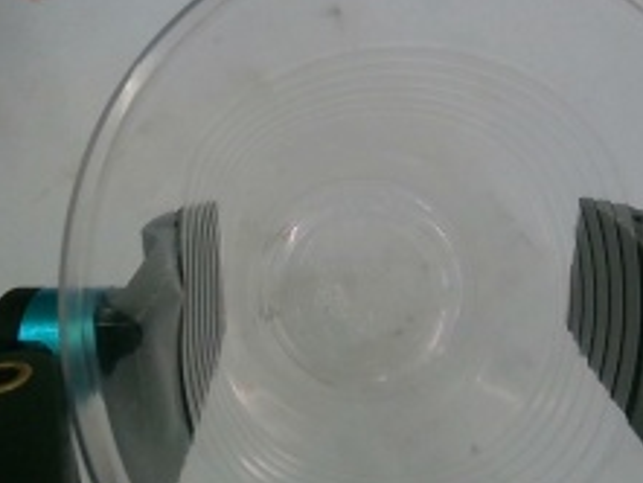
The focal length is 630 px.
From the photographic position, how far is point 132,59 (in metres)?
0.27

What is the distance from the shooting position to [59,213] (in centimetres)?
24.3

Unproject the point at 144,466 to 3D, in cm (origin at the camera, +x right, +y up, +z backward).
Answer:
(-2.2, -2.7, -7.8)

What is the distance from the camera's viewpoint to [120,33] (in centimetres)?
27.8

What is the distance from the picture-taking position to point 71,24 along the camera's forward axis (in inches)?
11.03

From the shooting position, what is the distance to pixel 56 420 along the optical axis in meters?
0.06

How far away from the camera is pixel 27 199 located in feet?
0.81

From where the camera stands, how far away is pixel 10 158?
25.2 centimetres

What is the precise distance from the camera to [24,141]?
256mm

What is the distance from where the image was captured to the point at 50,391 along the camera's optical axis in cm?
6.3

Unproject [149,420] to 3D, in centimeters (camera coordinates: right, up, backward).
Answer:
(-2.1, -2.2, -7.9)
